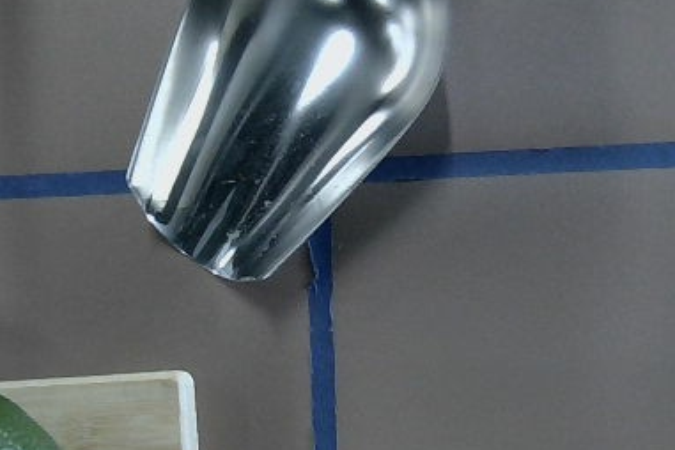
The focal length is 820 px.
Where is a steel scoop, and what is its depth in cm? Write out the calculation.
Pixel: (303, 61)
Endpoints: (173, 41), (405, 130)
Apparent span = √((405 - 173)² + (130 - 41)²) = 248 px
Physical span ≈ 9.5 cm
Distance = focal length · physical span / apparent span = 820 · 9.5 / 248 = 31.4 cm
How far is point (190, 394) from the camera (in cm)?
33.7
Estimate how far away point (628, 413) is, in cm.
32.7
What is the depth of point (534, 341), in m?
0.331
